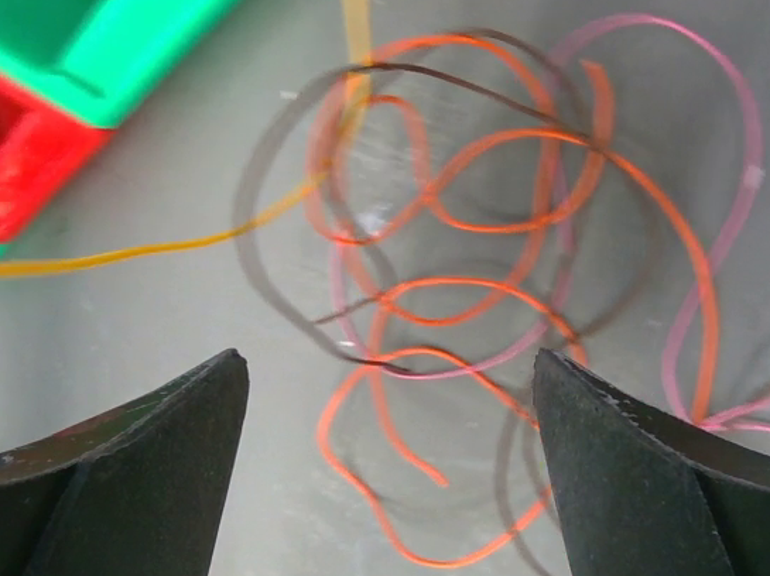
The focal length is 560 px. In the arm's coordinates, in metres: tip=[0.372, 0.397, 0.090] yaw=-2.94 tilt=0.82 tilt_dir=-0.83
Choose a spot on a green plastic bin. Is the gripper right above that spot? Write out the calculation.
Green plastic bin: pixel (91, 54)
Spot straight below the gripper: (480, 308)
Gap right in the image ≈ -0.144 m
Gap up in the image ≈ 0.094 m
Image right, in the arm's axes = (cos(yaw), sin(yaw)) = (cos(-2.94), sin(-2.94)) = (-0.980, -0.200)
Image up, in the arm's axes = (-sin(yaw), cos(yaw)) = (0.200, -0.980)
Move = gap right · image right + gap up · image up = -0.144 · (-0.980, -0.200) + 0.094 · (0.200, -0.980) = (0.160, -0.063) m
Target = tip + move = (0.372, 0.397) + (0.160, -0.063) = (0.532, 0.334) m
Distance to move = √(0.160² + (-0.063)²) = 0.172 m
Lined up (within 0.02 m)? 0.172 ≥ 0.02, so no
